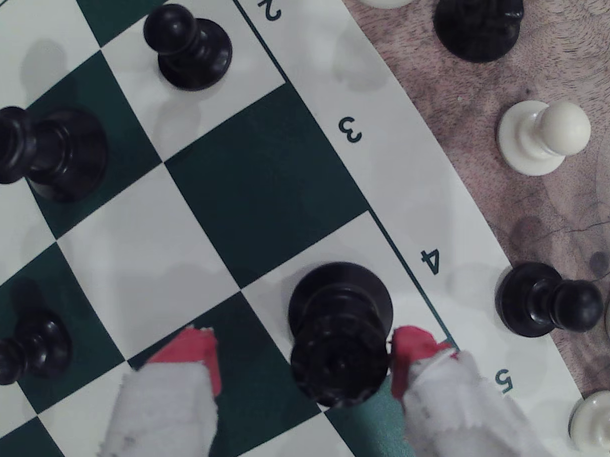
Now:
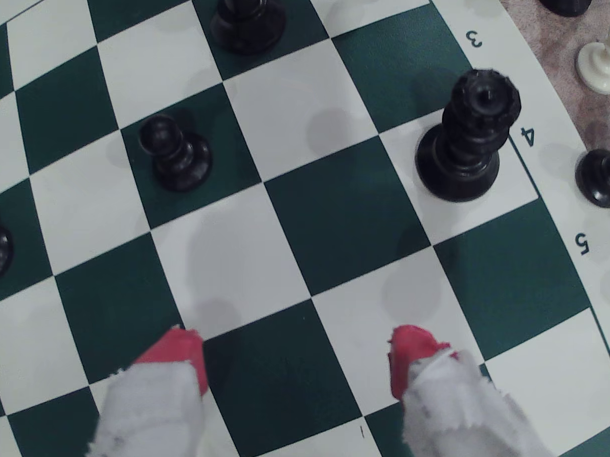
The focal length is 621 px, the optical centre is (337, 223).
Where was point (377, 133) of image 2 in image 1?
[241, 289]
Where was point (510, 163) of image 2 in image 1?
[409, 302]
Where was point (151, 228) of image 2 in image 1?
[39, 411]
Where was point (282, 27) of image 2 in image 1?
[105, 161]
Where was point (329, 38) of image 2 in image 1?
[164, 162]
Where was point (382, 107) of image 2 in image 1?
[241, 253]
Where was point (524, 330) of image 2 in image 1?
out of view
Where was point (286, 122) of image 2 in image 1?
[135, 287]
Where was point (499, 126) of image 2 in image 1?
[362, 383]
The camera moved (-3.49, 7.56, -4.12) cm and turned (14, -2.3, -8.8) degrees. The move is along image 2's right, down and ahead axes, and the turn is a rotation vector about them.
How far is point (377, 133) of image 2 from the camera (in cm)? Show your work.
In image 1: (241, 289)
Lens distortion: small
Without the rotation = (241, 289) rotated by (-14, 2.3, 8.8) degrees = (240, 434)
Parallax in y = 434 - 133 = 301 px
Pixels from centre = 434 - 223 = 211 px
Depth = (focal length · move down - pixels from centre · move ahead) / parallax = (621 · 7.56 - 211 · (-4.12)) / 301 = (4694.76 - (-869.32)) / 301 = 5564.08 / 301 = 18.5 cm
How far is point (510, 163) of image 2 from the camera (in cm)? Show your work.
In image 1: (409, 302)
Lens distortion: too large to triangulate
Estimated depth ≈ 18.1 cm
